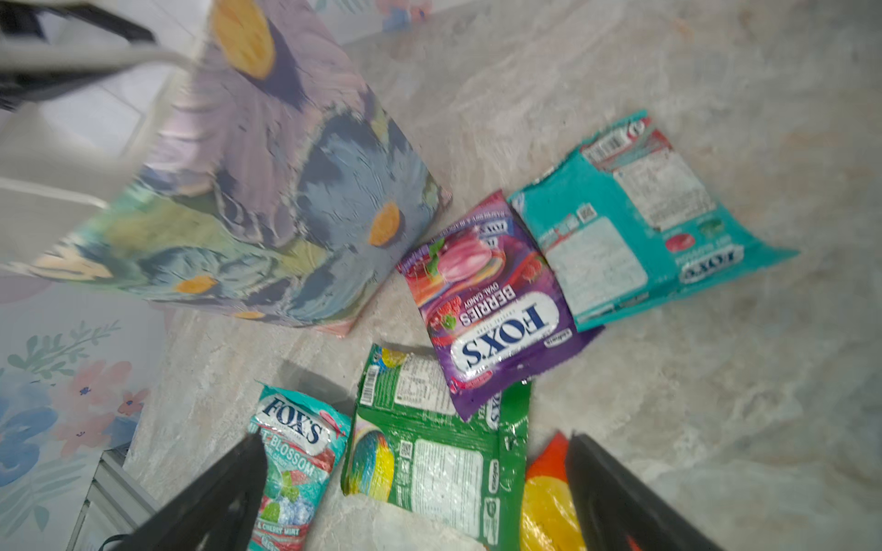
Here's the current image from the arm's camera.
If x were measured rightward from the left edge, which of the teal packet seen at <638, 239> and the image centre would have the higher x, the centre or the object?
The object
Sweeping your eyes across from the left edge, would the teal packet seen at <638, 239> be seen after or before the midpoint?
After
